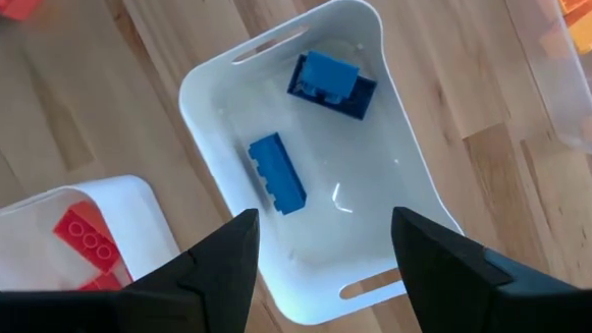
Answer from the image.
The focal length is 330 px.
the point at (x=126, y=212) z-depth (mm) = 258
the point at (x=345, y=167) z distance from camera (mm) = 292
farther of the point at (x=94, y=161) and the point at (x=338, y=106) = point at (x=94, y=161)
estimated depth of the point at (x=22, y=89) (mm) = 300
the point at (x=162, y=45) depth (from camera) (mm) = 286
depth at the point at (x=416, y=180) (mm) = 283
